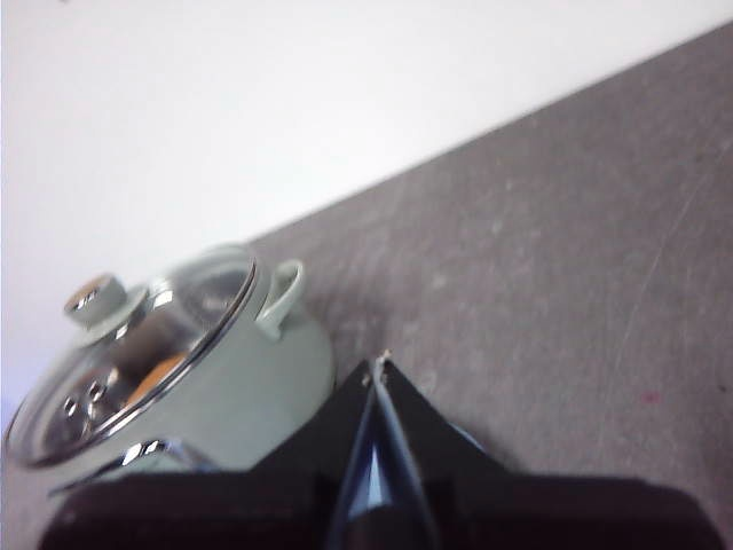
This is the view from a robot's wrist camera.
What's farther from the viewpoint: pixel 451,256 or pixel 584,358? -> Pixel 451,256
In this image, which is closer: pixel 26,414 or the steamer at 196,379? -> The steamer at 196,379
What's farther from the viewpoint: pixel 165,448 or pixel 144,227? -> Pixel 144,227
distance from camera to pixel 253,31? -> Approx. 71.4 cm
Checking: how far is pixel 128,172 from my camera right now? -> Approx. 87.7 cm
What's the length of the vector from the steamer at 196,379 to pixel 253,31? -> Approx. 54.9 cm
